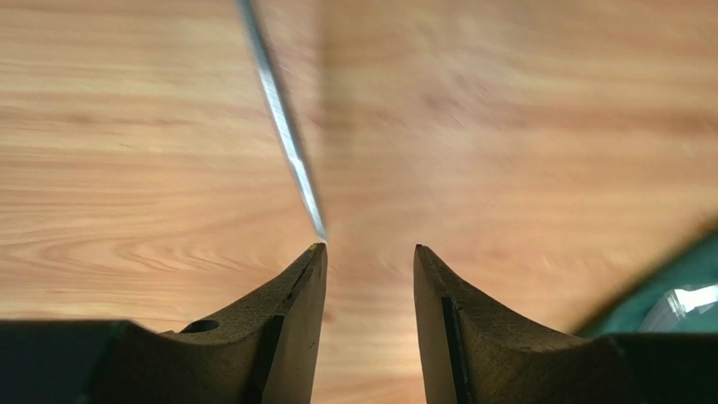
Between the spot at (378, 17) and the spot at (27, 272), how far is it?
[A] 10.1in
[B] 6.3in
[A] 10.1in
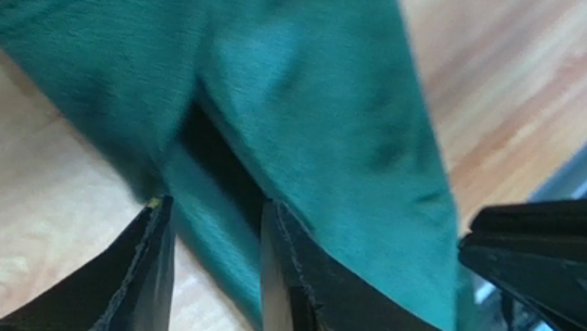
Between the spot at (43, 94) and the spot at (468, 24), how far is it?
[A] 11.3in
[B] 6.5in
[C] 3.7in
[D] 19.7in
[B] 6.5in
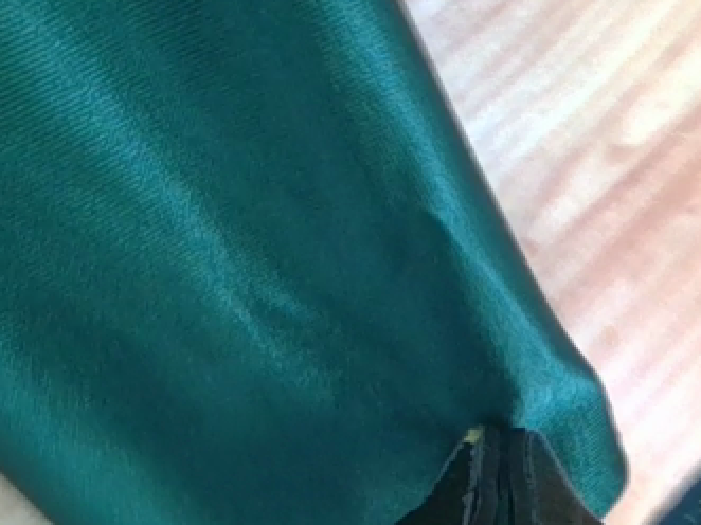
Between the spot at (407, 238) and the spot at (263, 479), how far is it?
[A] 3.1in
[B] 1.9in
[B] 1.9in
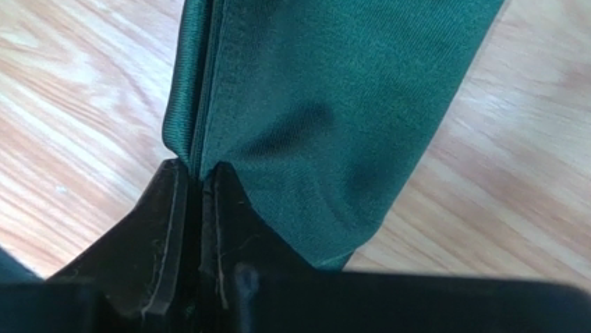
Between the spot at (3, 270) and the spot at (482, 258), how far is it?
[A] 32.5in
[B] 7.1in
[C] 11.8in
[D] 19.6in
[B] 7.1in
